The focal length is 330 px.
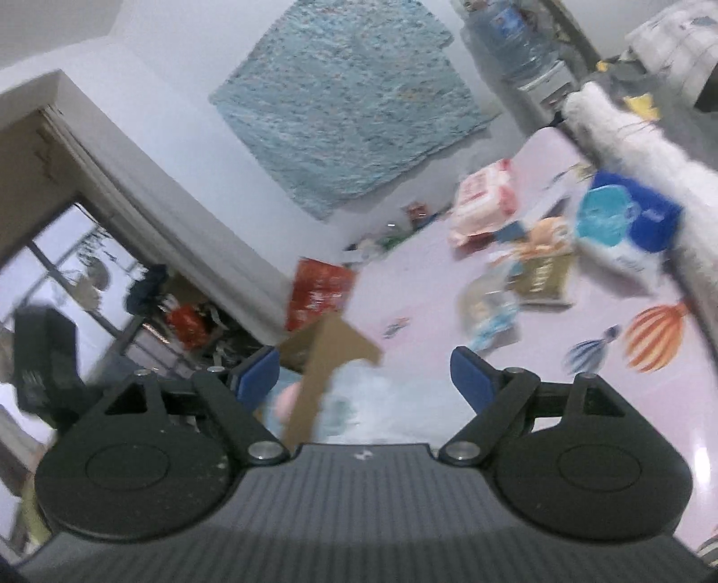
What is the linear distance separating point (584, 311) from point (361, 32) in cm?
172.7

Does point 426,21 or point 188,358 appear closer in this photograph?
point 426,21

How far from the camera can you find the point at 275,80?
1.65 metres

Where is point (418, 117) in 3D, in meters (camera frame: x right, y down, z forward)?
(0.287, -0.861, 1.639)

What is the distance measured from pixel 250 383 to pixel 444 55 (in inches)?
70.75

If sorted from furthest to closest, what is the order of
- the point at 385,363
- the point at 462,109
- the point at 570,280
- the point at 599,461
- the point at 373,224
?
the point at 373,224 → the point at 462,109 → the point at 385,363 → the point at 570,280 → the point at 599,461

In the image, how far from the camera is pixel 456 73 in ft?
4.73

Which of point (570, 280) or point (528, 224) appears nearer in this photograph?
point (570, 280)

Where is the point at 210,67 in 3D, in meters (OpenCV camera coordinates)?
(-0.962, -1.313, 1.629)

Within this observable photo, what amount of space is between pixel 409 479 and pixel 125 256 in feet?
10.29

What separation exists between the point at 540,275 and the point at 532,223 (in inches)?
2.81

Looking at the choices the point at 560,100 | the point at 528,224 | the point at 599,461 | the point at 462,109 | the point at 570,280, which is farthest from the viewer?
the point at 462,109

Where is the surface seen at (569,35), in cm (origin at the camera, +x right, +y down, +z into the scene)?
(96.1, -114.1, 103.8)

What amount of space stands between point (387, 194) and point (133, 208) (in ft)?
5.02

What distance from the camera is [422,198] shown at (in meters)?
1.95

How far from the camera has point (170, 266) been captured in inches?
89.69

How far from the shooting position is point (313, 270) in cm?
176.3

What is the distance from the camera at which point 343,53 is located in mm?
1492

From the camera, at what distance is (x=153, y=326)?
93.07 inches

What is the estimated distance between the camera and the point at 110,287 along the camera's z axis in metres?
2.19

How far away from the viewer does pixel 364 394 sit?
29.9cm

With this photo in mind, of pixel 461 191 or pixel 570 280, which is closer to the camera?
pixel 570 280

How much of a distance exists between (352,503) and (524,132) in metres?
1.93
